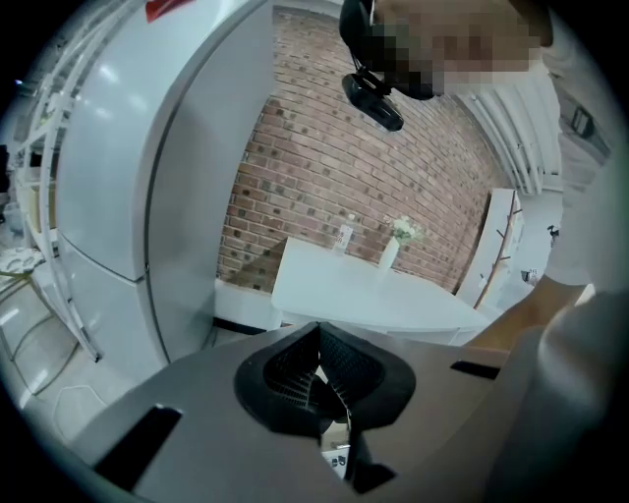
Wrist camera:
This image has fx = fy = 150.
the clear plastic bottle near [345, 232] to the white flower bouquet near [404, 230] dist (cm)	31.8
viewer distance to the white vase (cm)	76.6
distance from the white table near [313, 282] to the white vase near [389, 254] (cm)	56.5
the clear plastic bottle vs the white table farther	clear plastic bottle
